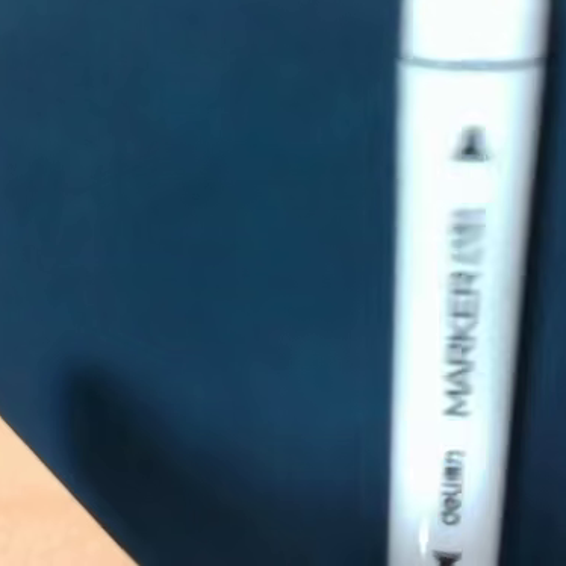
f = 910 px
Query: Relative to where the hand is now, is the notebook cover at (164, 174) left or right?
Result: left
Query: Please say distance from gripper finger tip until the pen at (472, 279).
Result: approx. 3.1cm
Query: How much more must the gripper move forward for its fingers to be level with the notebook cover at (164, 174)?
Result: approx. 2.9cm
